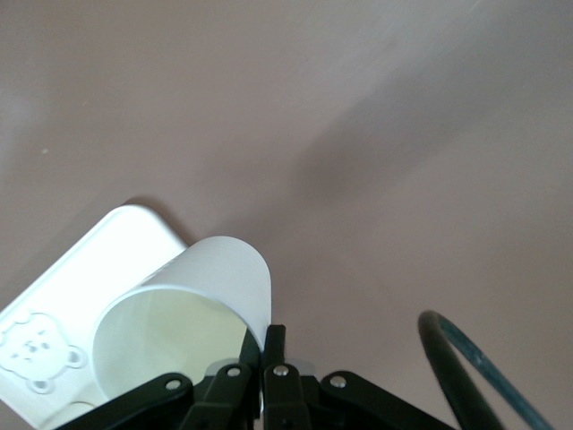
Query: is pixel 255,21 behind the tray near 81,287 depth-wise
(Y/N)
Result: N.
Query: Which of pixel 260,109 or pixel 551,379 is the shorter distance from the camera? Reply in plain English.
Result: Comparing pixel 260,109 and pixel 551,379, the smaller distance from the camera belongs to pixel 260,109.
Query: Need the closer of pixel 284,156 and pixel 328,359 to the camera. Reply in plain English.
Result: Checking pixel 284,156 against pixel 328,359, the one with less depth is pixel 284,156.
Query: From where this photo was taken, how far away is pixel 454,285? Reply in plain English.
Result: From where the picture was taken, pixel 454,285 is about 33.4 cm away.
